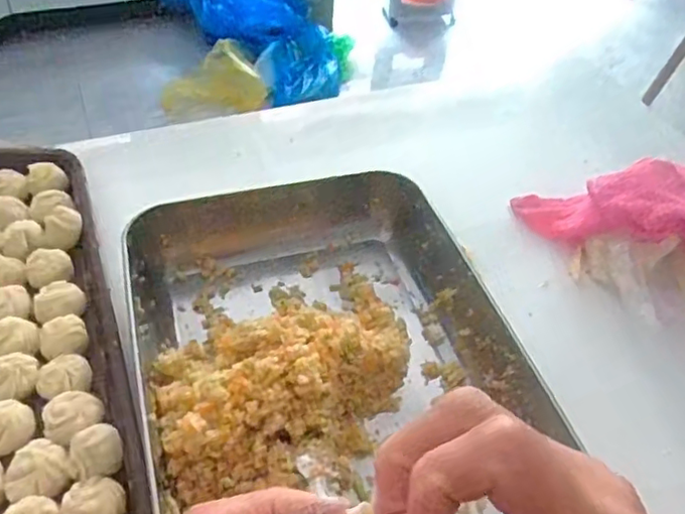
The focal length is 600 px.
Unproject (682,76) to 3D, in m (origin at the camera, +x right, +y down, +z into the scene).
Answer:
(1.172, -0.623, 2.084)

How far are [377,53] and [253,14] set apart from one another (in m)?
0.763

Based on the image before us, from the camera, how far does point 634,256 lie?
403 mm

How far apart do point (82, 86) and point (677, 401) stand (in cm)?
178.1

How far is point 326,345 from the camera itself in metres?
0.324

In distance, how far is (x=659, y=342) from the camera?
1.202 feet

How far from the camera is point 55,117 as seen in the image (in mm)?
1754

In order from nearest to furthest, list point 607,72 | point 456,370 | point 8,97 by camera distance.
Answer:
point 456,370
point 8,97
point 607,72

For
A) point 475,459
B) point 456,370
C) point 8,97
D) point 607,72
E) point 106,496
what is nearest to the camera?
point 475,459

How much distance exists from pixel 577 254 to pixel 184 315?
0.281 metres

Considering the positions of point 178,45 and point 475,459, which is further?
point 178,45

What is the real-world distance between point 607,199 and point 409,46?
214.3cm

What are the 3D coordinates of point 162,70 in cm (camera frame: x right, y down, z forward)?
(-54.1, -56.2, 181.8)

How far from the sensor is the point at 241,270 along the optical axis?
15.96 inches

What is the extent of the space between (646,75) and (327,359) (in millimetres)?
2345

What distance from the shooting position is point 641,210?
1.293 ft

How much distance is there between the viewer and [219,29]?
179.6 centimetres

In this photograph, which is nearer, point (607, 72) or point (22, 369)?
point (22, 369)

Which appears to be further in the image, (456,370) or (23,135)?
(23,135)

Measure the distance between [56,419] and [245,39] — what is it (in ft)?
5.534

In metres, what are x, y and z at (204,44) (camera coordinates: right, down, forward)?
(-0.412, -0.636, 1.814)

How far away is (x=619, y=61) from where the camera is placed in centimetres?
233.3

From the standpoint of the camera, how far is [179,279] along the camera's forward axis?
0.394 m
